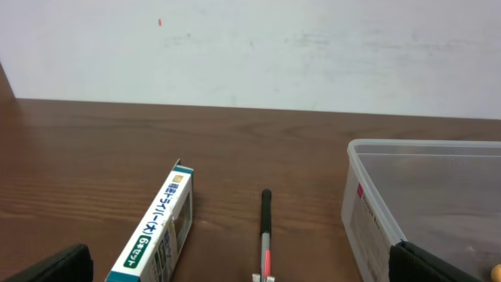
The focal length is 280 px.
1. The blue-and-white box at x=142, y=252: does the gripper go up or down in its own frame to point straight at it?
Down.
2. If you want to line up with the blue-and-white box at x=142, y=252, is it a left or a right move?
Left.
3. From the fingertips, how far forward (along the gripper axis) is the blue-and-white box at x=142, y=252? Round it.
About 8 centimeters.
